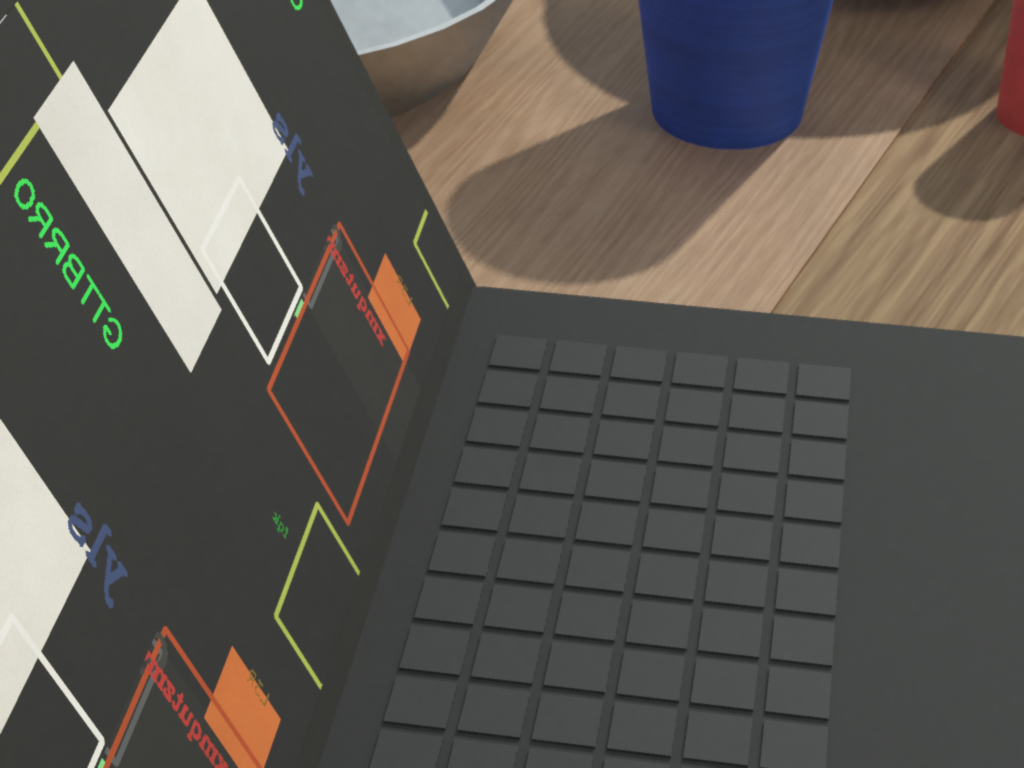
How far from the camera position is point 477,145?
77.1cm

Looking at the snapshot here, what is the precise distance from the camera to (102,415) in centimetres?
45.8

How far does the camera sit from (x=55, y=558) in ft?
1.41

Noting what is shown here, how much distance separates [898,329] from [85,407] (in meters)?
0.30

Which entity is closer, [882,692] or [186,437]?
[186,437]

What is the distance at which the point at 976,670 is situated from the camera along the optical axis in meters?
0.54

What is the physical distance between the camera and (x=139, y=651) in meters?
0.45

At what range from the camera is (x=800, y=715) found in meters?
0.52

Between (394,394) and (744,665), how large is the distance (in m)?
0.13

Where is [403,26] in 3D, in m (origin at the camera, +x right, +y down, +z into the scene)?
(-0.044, -0.145, 0.837)

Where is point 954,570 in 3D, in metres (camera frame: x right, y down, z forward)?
(0.121, 0.051, 0.567)

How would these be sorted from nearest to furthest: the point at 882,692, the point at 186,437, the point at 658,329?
the point at 186,437 < the point at 882,692 < the point at 658,329

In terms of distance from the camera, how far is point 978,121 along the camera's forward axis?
2.580ft

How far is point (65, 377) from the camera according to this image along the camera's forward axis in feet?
1.47

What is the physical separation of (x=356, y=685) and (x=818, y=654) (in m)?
0.12

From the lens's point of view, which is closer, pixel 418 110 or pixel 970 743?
pixel 970 743

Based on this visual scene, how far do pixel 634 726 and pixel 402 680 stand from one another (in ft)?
0.20

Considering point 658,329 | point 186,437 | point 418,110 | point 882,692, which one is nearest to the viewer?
point 186,437

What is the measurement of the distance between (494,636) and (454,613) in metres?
0.01

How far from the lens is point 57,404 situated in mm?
443

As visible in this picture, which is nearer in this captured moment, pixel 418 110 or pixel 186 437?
pixel 186 437

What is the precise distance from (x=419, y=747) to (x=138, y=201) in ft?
0.50

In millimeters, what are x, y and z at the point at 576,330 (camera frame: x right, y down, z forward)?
(21, -17, 656)
